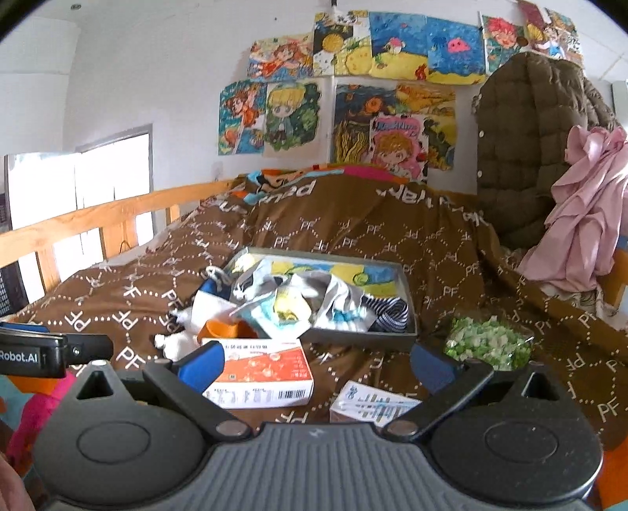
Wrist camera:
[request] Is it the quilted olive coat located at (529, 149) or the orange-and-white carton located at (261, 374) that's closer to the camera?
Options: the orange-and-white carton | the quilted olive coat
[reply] the orange-and-white carton
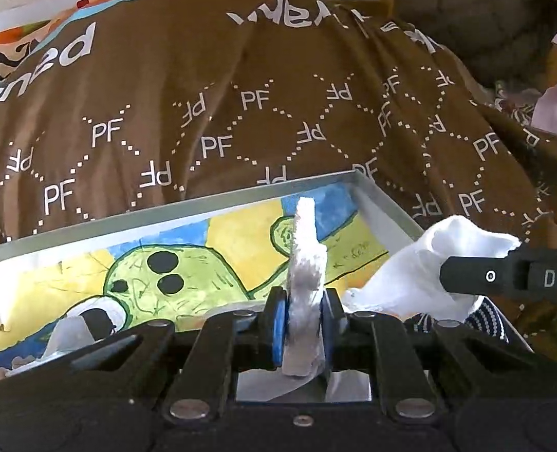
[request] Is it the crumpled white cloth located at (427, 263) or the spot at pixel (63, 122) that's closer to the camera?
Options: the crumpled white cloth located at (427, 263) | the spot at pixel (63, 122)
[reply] the crumpled white cloth located at (427, 263)
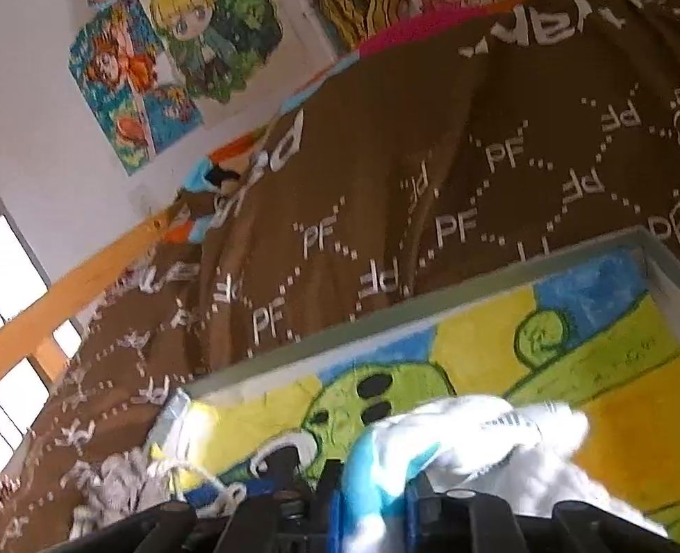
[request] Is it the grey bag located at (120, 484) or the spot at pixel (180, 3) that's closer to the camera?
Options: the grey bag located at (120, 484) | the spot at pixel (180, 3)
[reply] the grey bag located at (120, 484)
